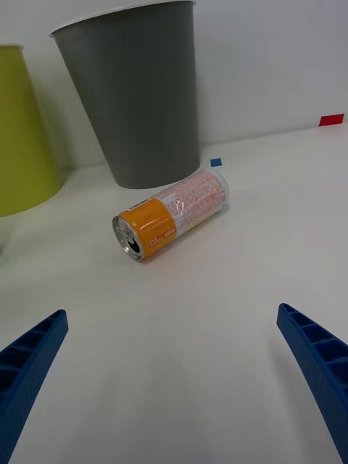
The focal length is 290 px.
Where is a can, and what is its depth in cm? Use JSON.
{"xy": [172, 212], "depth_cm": 28.9}
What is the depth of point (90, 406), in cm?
18.0
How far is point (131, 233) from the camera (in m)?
0.278
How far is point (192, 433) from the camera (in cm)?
15.7
